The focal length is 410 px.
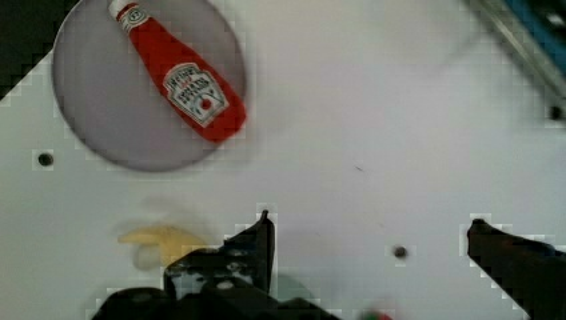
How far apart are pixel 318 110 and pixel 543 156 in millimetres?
297

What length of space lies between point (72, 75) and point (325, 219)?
354 millimetres

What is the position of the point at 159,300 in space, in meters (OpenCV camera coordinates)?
(-0.029, 0.033, 0.093)

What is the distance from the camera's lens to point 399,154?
0.54 meters

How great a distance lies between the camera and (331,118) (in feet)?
1.77

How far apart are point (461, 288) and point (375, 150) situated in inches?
8.04

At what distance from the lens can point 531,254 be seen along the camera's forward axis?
13.4cm

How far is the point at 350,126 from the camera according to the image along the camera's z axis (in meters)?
0.54

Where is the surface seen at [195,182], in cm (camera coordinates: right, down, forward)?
(-12.2, 3.5, 53.8)

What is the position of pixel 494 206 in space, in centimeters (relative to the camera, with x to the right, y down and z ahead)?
(26.2, 6.5, 52.9)

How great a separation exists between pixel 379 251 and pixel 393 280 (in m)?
0.04

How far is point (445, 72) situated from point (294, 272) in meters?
0.33

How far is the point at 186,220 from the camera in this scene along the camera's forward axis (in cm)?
53.6

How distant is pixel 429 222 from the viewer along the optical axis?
528 mm

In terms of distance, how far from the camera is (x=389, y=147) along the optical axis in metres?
0.54

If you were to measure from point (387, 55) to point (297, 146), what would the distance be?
168mm

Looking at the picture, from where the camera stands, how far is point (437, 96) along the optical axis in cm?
54.0

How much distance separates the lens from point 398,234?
52.6 cm
